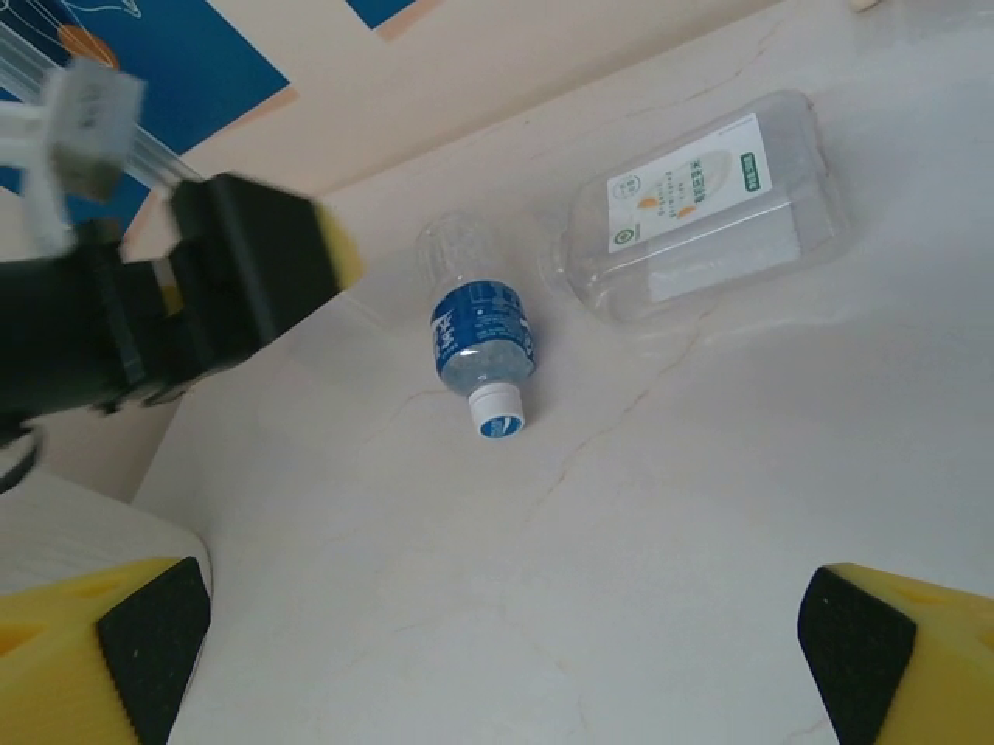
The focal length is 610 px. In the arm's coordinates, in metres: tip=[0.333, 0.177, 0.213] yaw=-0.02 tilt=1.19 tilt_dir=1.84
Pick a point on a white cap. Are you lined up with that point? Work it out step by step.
White cap: pixel (494, 402)
Going straight down, the gripper lands at: (807, 720)
Error right in the picture ≈ -0.118 m
Error up in the picture ≈ 0.167 m
Picture right, in the arm's axes = (cos(yaw), sin(yaw)) = (cos(-0.02), sin(-0.02)) = (1.000, -0.020)
Picture up, in the arm's axes = (-sin(yaw), cos(yaw)) = (0.020, 1.000)
Move = error right · picture right + error up · picture up = -0.118 · (1.000, -0.020) + 0.167 · (0.020, 1.000) = (-0.115, 0.169) m
Target = tip + move = (0.333, 0.177) + (-0.115, 0.169) = (0.218, 0.346) m
Distance to move = √((-0.115)² + 0.169²) = 0.204 m
Lined up (within 0.02 m)? 0.204 ≥ 0.02, so no
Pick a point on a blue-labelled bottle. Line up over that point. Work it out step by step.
Blue-labelled bottle: pixel (485, 348)
Going straight down, the gripper lands at: (807, 720)
Error right in the picture ≈ -0.115 m
Error up in the picture ≈ 0.196 m
Picture right, in the arm's axes = (cos(yaw), sin(yaw)) = (cos(-0.02), sin(-0.02)) = (1.000, -0.020)
Picture up, in the arm's axes = (-sin(yaw), cos(yaw)) = (0.020, 1.000)
Move = error right · picture right + error up · picture up = -0.115 · (1.000, -0.020) + 0.196 · (0.020, 1.000) = (-0.111, 0.198) m
Target = tip + move = (0.333, 0.177) + (-0.111, 0.198) = (0.222, 0.375) m
Distance to move = √((-0.111)² + 0.198²) = 0.227 m
Lined up to begin with (within 0.02 m)? 0.227 ≥ 0.02, so no
